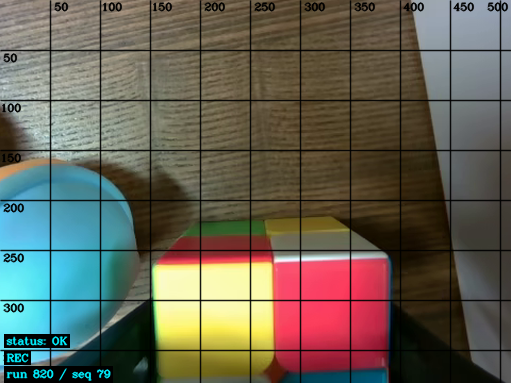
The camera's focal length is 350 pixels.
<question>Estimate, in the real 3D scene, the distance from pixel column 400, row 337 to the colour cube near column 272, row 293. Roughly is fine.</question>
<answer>My estimate is 3 centimeters.</answer>
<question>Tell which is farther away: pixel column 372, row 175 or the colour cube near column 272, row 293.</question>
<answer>That's pixel column 372, row 175.</answer>
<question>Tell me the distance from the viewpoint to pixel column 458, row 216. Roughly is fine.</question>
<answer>Somewhere near 11 centimeters.</answer>
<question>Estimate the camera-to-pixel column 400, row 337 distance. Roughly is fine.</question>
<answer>Around 7 centimeters.</answer>
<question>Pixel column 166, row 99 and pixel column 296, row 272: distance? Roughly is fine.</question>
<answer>Estimated: 8 centimeters.</answer>
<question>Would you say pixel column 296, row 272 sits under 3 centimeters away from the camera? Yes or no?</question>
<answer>no</answer>
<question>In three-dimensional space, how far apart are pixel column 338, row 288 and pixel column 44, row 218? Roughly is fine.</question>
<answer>~7 centimeters</answer>
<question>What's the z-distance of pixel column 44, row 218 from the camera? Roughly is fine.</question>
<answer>8 centimeters or so.</answer>
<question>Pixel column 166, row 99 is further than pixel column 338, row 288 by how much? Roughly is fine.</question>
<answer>Just about 5 centimeters.</answer>
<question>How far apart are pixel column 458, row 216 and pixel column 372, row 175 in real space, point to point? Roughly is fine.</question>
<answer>Just about 3 centimeters.</answer>
